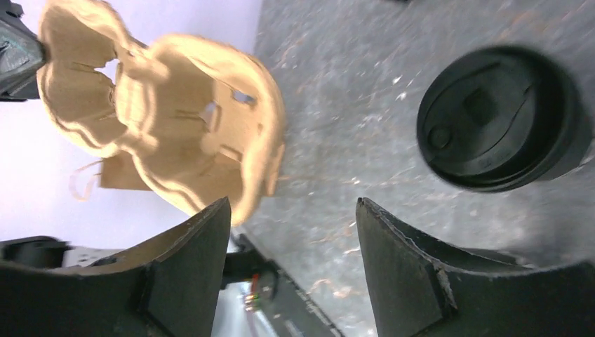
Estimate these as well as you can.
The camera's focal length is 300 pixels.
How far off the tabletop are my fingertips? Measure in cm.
approximately 22.1 cm
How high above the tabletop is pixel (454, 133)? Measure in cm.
approximately 12.1 cm
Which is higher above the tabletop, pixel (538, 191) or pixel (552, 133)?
pixel (552, 133)
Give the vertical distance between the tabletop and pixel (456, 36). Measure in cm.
approximately 0.0 cm
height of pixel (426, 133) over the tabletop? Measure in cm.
approximately 12.0 cm
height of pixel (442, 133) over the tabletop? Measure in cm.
approximately 12.1 cm
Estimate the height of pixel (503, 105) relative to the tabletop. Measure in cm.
approximately 12.2 cm
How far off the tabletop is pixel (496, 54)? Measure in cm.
approximately 12.2 cm
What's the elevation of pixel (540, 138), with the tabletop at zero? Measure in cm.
approximately 11.6 cm
